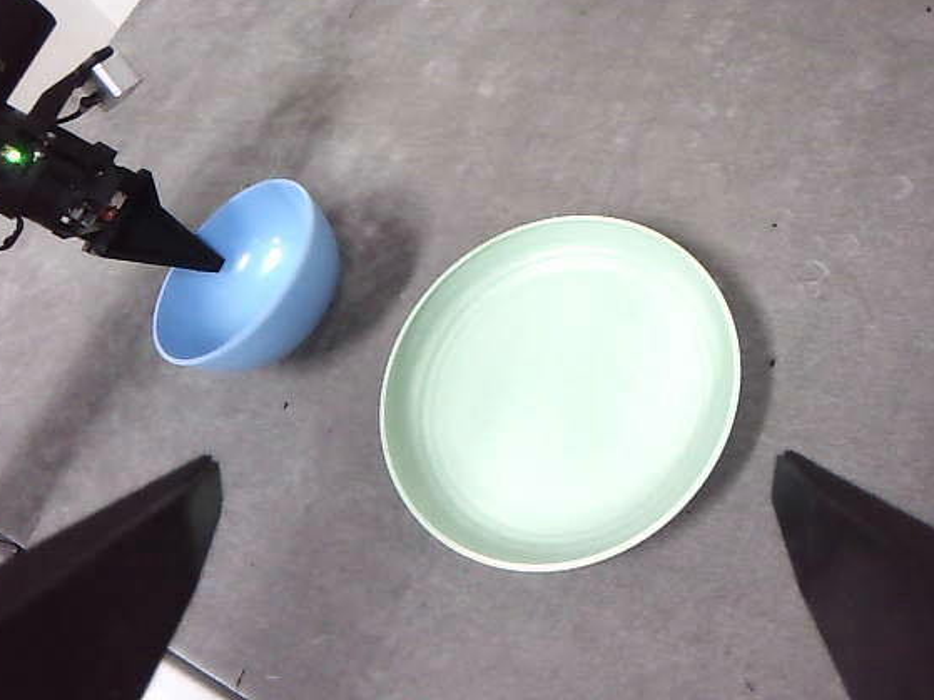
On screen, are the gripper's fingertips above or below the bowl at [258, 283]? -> Below
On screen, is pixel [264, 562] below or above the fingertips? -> Below
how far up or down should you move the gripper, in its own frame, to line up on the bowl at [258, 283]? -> Down: 0.109 meters
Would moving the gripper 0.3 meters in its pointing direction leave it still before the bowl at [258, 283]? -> Yep
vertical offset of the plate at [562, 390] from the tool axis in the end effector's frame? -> Down: 0.123 meters
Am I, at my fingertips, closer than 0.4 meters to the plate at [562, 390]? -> Yep
